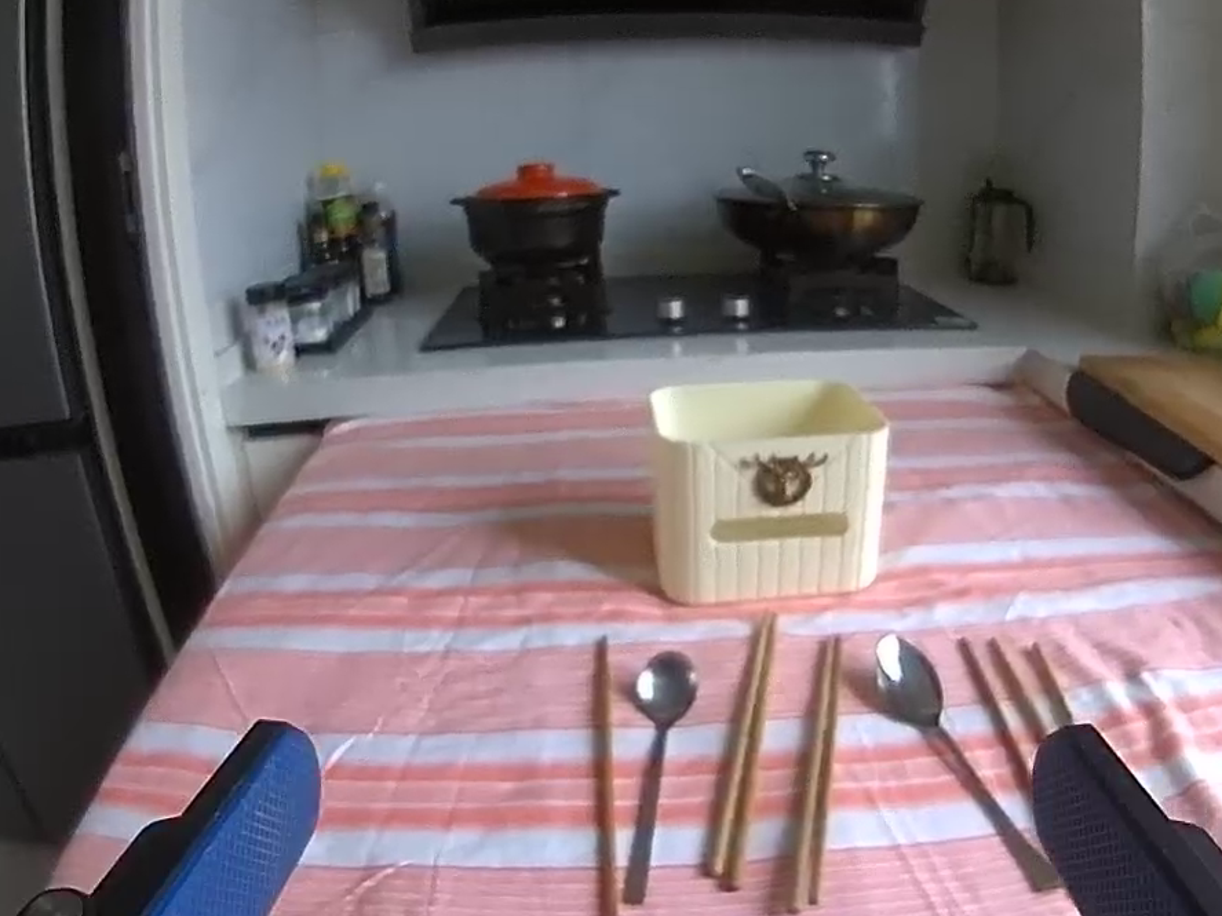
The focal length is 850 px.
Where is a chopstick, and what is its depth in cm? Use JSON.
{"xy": [605, 697], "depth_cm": 50.2}
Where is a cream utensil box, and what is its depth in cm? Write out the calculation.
Location: (765, 474)
Opposite edges: (653, 494), (883, 487)
Size in pixels = √((883 − 653)² + (494 − 487)²) = 230 px
Actual size ≈ 15.8 cm
Depth = focal length × actual size ÷ size in pixels = 850 × 15.8 ÷ 230 = 58.4 cm
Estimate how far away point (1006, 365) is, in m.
1.026
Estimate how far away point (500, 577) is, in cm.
63.4
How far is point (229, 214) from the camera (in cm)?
96.2
